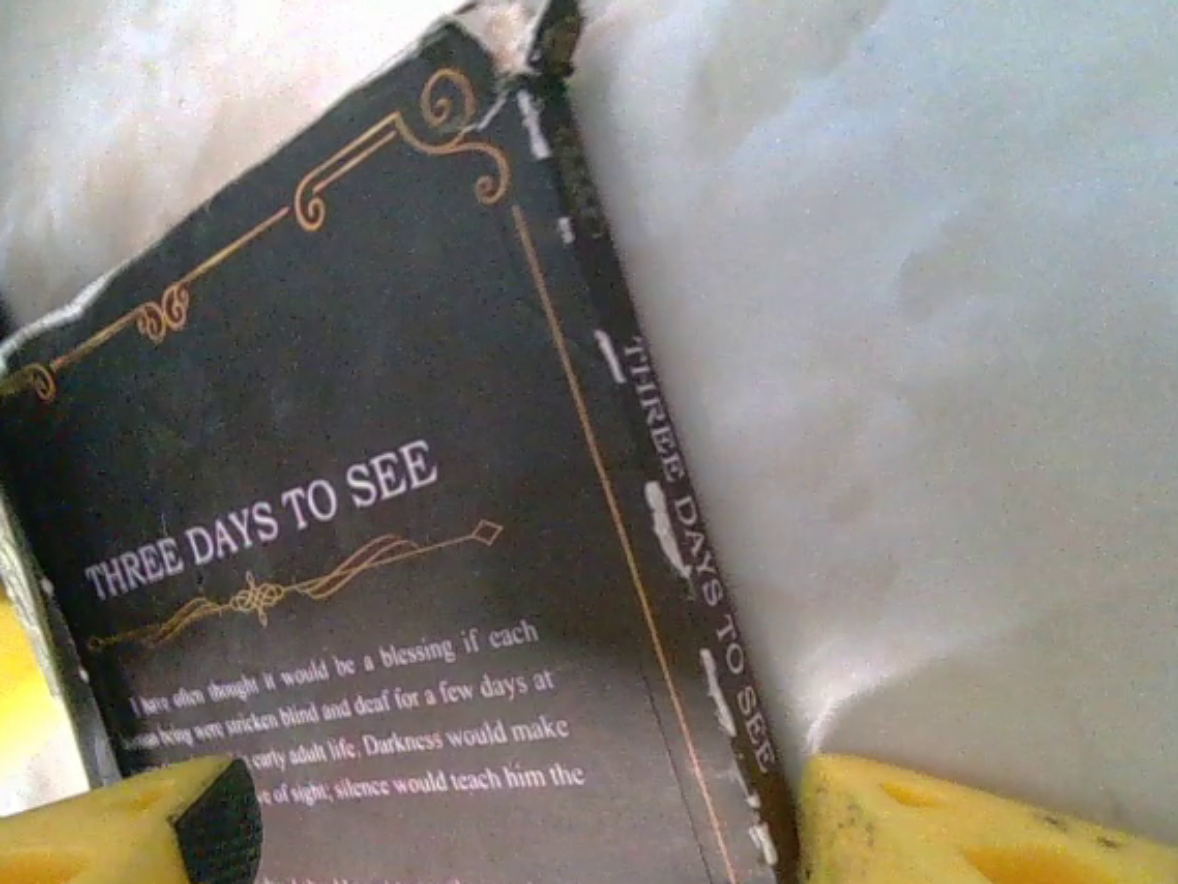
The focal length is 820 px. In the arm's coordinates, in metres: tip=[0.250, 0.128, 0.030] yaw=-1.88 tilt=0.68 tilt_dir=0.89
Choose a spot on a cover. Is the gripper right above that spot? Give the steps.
Cover: pixel (336, 584)
Going straight down, the gripper lands at: (573, 759)
Gap right in the image ≈ -0.039 m
Gap up in the image ≈ 0.016 m
Image right, in the arm's axes = (cos(yaw), sin(yaw)) = (cos(-1.88), sin(-1.88)) = (-0.304, -0.953)
Image up, in the arm's axes = (-sin(yaw), cos(yaw)) = (0.953, -0.304)
Move = gap right * image right + gap up * image up = -0.039 * (-0.304, -0.953) + 0.016 * (0.953, -0.304) = (0.027, 0.032) m
New position = tip + move = (0.250, 0.128) + (0.027, 0.032) = (0.277, 0.160) m
Distance to move = sqrt(0.027^2 + 0.032^2) = 0.042 m
Lined up (within 0.02 m)? 0.042 >= 0.02, so no
